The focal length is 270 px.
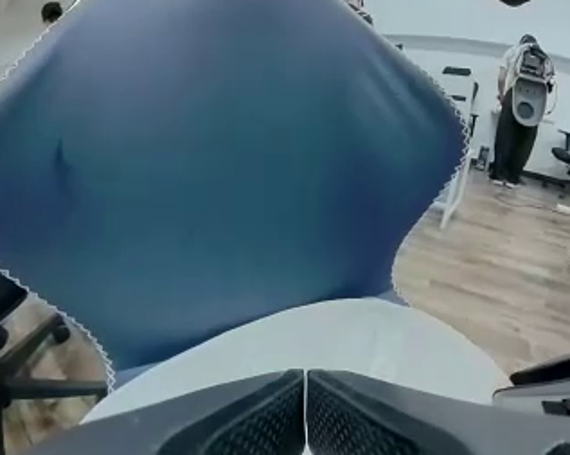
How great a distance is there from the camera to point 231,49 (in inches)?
8.11

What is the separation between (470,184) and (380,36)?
246.2 centimetres

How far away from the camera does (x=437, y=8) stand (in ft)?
7.31

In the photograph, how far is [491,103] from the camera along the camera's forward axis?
2.41m

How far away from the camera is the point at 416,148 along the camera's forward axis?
0.27 metres

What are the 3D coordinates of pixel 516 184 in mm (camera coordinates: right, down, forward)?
(2312, -457, 2190)

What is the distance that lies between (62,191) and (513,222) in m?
2.12

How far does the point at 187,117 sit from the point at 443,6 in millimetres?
3513

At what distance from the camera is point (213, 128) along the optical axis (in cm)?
20.7

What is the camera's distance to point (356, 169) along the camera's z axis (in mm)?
264

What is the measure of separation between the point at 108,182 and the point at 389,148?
0.26m

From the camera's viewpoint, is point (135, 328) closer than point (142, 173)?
No

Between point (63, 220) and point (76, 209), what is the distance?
0.01 m

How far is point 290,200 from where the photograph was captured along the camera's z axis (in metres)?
0.25

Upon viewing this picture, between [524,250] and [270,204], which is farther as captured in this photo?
[524,250]

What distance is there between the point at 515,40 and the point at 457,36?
2.029ft

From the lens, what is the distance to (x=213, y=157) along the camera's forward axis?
0.21 metres

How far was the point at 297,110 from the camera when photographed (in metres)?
0.23

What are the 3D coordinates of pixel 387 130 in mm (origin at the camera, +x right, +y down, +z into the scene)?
(105, -101, 261)

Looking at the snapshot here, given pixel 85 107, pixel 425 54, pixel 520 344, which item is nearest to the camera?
pixel 85 107

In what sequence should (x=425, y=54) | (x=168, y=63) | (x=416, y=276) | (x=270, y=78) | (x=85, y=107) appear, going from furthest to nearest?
(x=425, y=54) → (x=416, y=276) → (x=270, y=78) → (x=168, y=63) → (x=85, y=107)

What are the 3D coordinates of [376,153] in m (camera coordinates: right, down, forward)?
(0.093, -0.076, 0.264)
